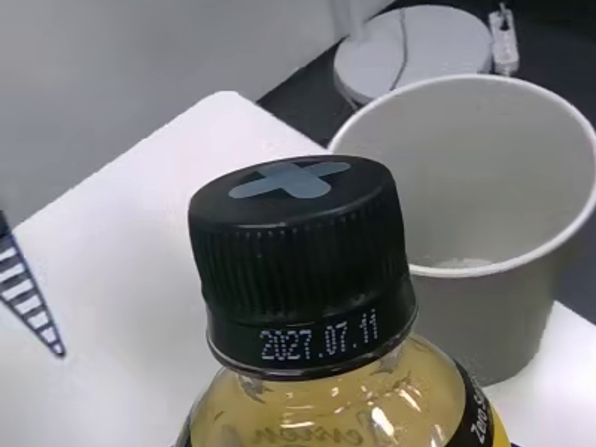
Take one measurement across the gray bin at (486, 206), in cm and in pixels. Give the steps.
Real size ~ 22.2 cm
Opposite edges: (432, 80), (549, 316)
Size in the image = sqrt((549 - 432)**2 + (316 - 80)**2) = 263 px
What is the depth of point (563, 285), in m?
1.412
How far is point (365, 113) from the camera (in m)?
0.489
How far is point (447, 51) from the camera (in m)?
2.007
